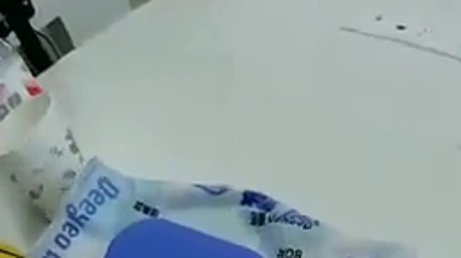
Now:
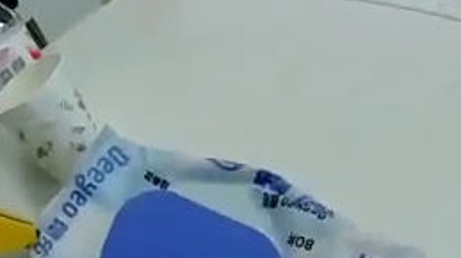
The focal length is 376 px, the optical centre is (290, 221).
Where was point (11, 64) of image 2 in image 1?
[7, 100]
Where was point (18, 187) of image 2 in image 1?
[14, 217]
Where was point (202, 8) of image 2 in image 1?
[211, 33]
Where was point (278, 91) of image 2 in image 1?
[270, 144]
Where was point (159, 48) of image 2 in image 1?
[162, 79]
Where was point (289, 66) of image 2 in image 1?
[285, 114]
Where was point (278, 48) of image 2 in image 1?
[278, 91]
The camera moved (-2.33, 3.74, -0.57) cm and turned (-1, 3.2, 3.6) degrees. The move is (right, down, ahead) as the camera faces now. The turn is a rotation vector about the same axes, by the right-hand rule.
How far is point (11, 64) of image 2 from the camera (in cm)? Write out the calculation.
Same point in image 1: (7, 100)
Lens distortion: too large to triangulate
Estimated depth ≈ 21.2 cm
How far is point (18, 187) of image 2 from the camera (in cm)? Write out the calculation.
Same point in image 1: (14, 217)
Lens distortion: too large to triangulate
Estimated depth ≈ 26.5 cm
